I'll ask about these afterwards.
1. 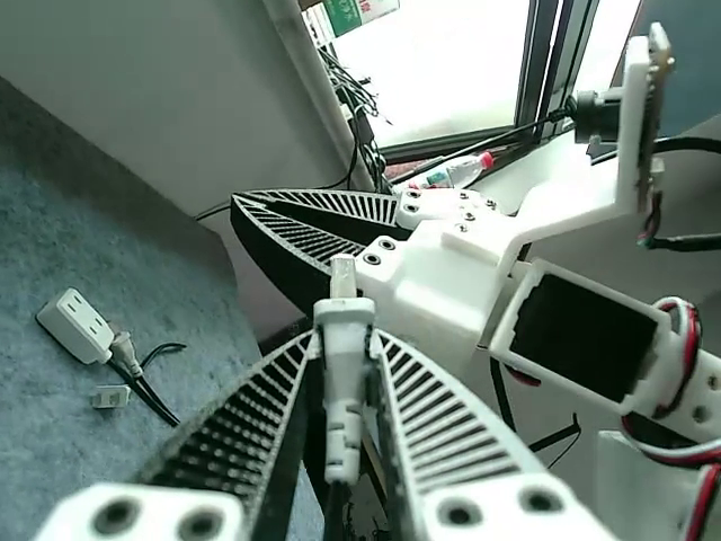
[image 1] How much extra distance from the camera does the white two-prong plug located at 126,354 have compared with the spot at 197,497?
33.3 centimetres

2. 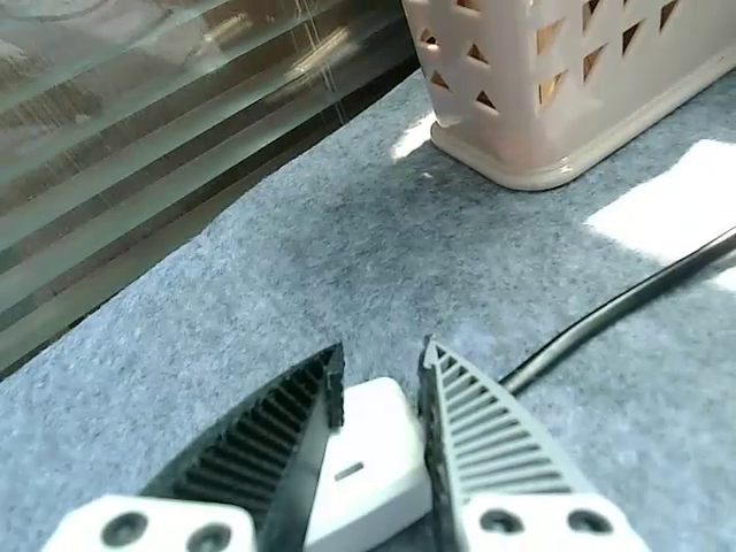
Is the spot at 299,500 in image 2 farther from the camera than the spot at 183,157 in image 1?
nope

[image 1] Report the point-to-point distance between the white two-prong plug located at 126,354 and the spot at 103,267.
10.3 centimetres

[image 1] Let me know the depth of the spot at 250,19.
51.9 centimetres

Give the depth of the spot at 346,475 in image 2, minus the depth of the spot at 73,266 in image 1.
-31.4 centimetres

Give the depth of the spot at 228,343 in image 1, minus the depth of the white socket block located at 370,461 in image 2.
53.6 centimetres

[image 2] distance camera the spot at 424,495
11.1 centimetres

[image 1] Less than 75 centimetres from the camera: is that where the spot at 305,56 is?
yep

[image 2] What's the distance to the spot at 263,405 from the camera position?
10.5 centimetres

